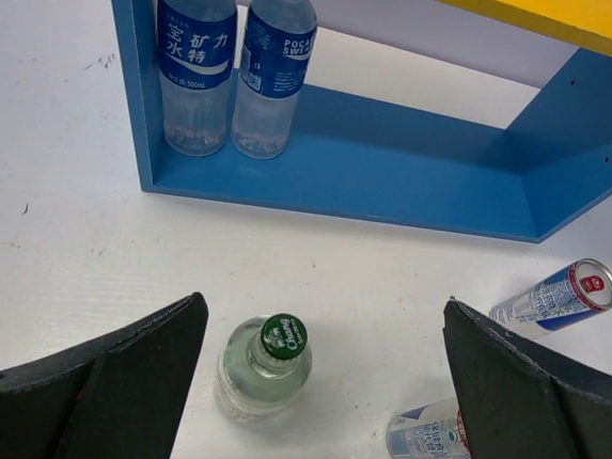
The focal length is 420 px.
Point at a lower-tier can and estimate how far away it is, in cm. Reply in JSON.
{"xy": [582, 290], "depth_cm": 37.8}
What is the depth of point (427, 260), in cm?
50.6
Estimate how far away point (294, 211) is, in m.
0.477
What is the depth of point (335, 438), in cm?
38.2
